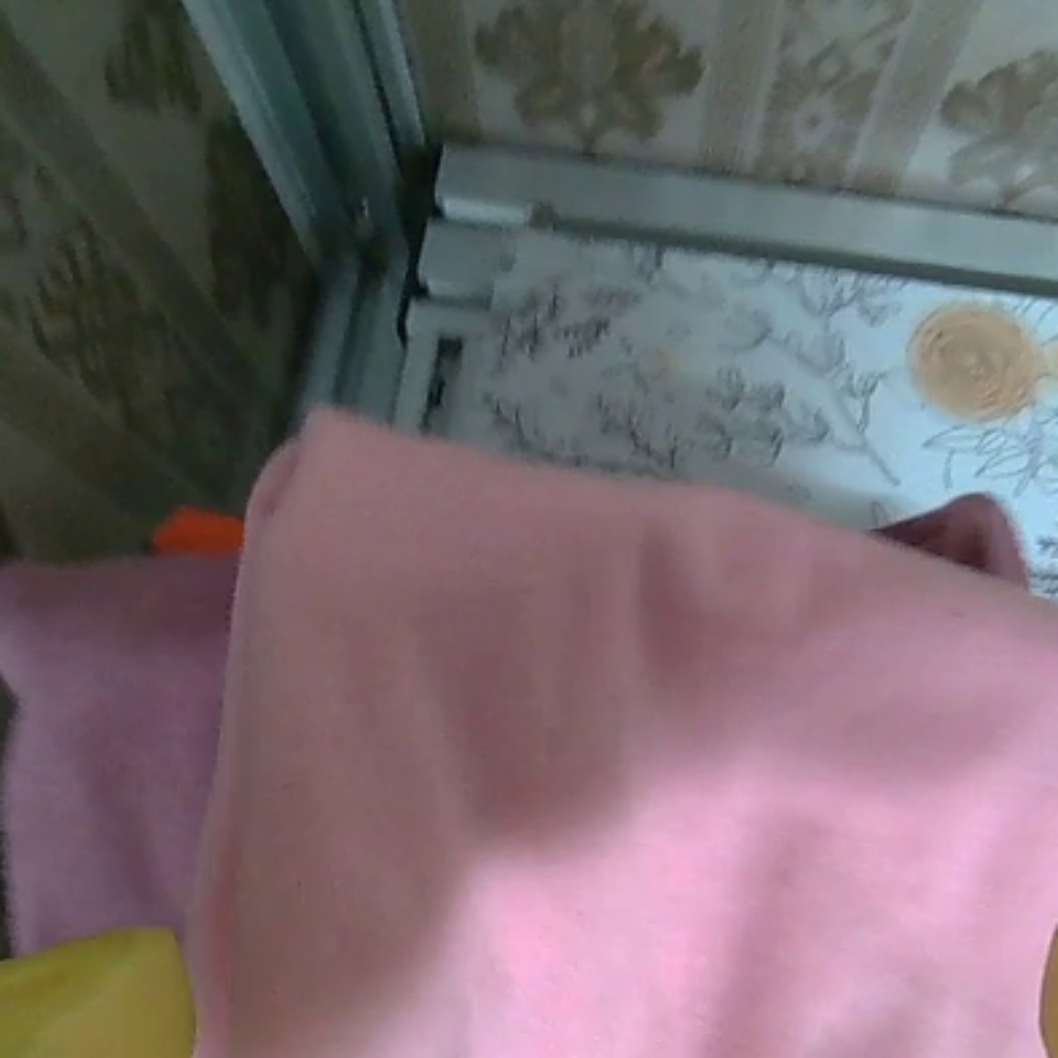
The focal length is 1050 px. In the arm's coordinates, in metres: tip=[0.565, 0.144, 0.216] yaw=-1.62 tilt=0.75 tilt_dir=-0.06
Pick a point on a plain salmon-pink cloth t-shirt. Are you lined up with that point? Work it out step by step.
Plain salmon-pink cloth t-shirt: pixel (656, 825)
Spot straight below the gripper: (613, 951)
Error right in the picture ≈ 0.005 m
Error up in the picture ≈ 0.015 m
Picture right, in the arm's axes = (cos(yaw), sin(yaw)) = (cos(-1.62), sin(-1.62)) = (-0.049, -0.999)
Picture up, in the arm's axes = (-sin(yaw), cos(yaw)) = (0.999, -0.049)
Move = error right × picture right + error up × picture up = 0.005 × (-0.049, -0.999) + 0.015 × (0.999, -0.049) = (0.015, -0.006) m
Goal = tip + move = (0.565, 0.144) + (0.015, -0.006) = (0.580, 0.138) m
Length of the move = √(0.015² + (-0.006)²) = 0.016 m
Lined up (within 0.02 m)? 0.016 < 0.02, so yes
